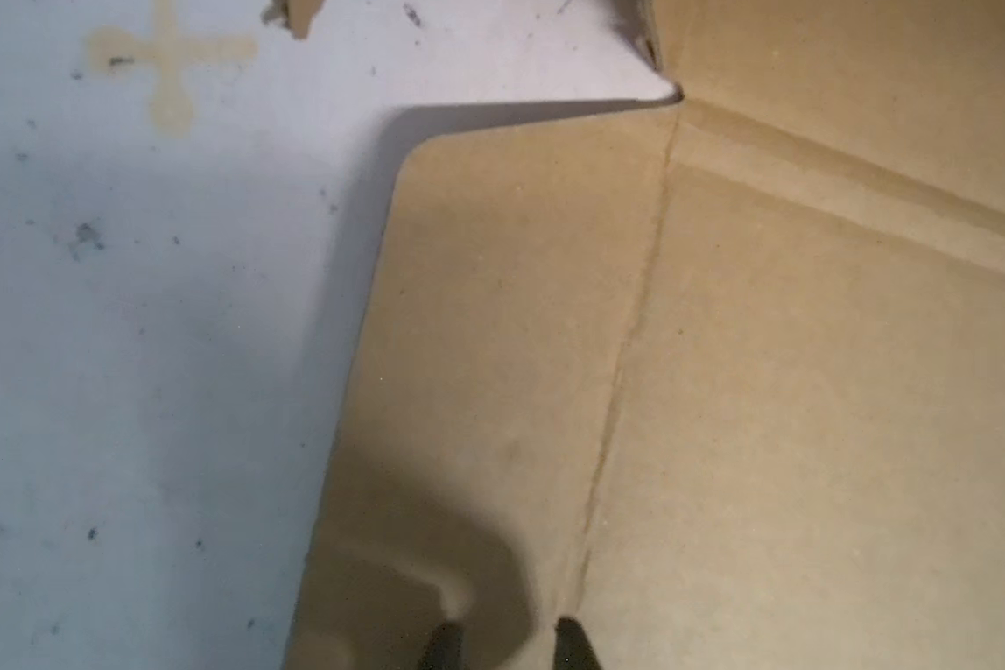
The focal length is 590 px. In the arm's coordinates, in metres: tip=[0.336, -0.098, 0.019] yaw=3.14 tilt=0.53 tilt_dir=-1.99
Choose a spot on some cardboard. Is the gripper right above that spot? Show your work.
Cardboard: at (861, 373)
Going straight down, the gripper lands at: (484, 617)
Offset right in the image ≈ 0.078 m
Offset up in the image ≈ 0.038 m
Image right, in the arm's axes = (cos(yaw), sin(yaw)) = (cos(3.14), sin(3.14)) = (-1.000, 0.002)
Image up, in the arm's axes = (-sin(yaw), cos(yaw)) = (-0.002, -1.000)
Move = offset right × image right + offset up × image up = 0.078 × (-1.000, 0.002) + 0.038 × (-0.002, -1.000) = (-0.078, -0.038) m
Goal = tip + move = (0.336, -0.098) + (-0.078, -0.038) = (0.258, -0.136) m
Length of the move = √((-0.078)² + (-0.038)²) = 0.087 m
Lined up (within 0.02 m)? 0.087 ≥ 0.02, so no
